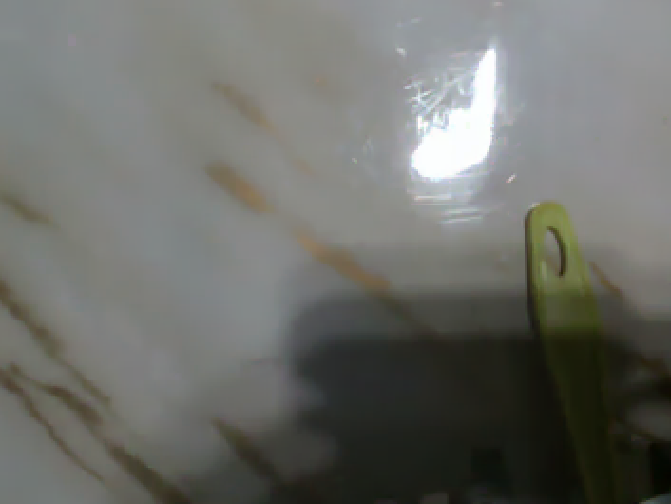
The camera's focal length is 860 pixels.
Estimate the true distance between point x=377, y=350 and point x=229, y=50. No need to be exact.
Best guess: 9 cm.
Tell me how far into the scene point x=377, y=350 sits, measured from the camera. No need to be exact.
Close to 24 cm.
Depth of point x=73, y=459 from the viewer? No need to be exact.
Roughly 25 cm.
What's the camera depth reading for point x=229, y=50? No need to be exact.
I'd estimate 24 cm.
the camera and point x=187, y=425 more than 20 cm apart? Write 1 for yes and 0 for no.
1
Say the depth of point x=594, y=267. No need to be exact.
Point x=594, y=267 sits about 24 cm away.
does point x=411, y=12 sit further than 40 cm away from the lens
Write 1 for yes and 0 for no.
0
